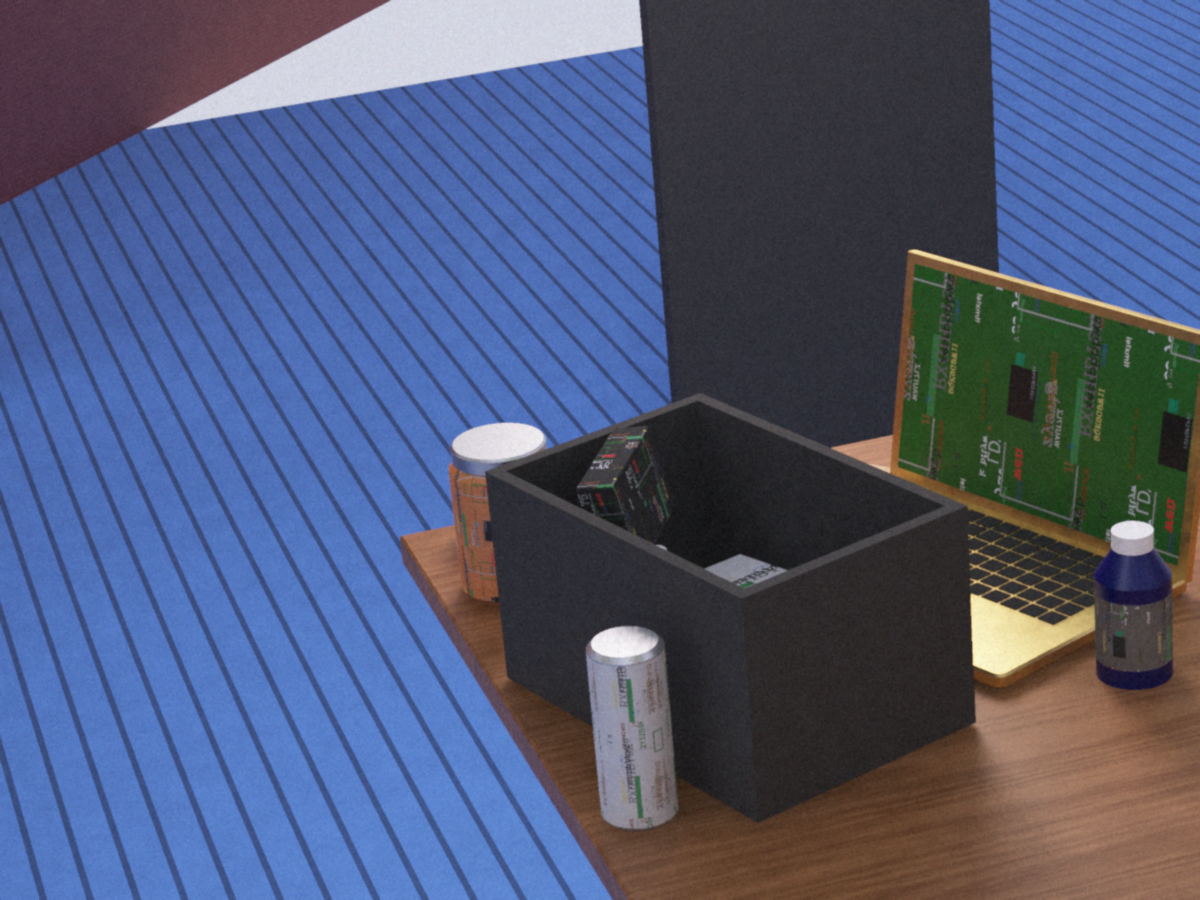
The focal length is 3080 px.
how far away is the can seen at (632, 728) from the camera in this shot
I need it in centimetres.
206

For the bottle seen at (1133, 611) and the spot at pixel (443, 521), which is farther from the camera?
spot at pixel (443, 521)

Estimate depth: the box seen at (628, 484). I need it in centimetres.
222

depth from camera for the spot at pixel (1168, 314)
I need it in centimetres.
526

